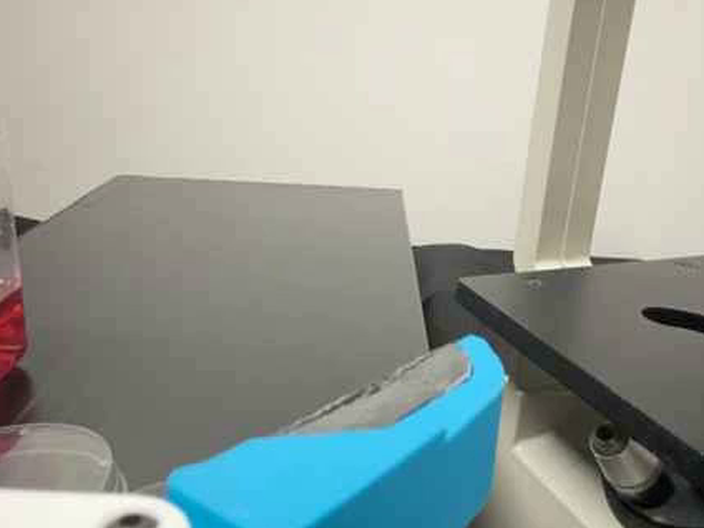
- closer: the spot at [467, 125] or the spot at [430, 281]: spot at [430, 281]
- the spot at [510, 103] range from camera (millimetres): 866
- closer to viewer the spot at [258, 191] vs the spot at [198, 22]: spot at [258, 191]
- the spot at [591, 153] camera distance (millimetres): 375
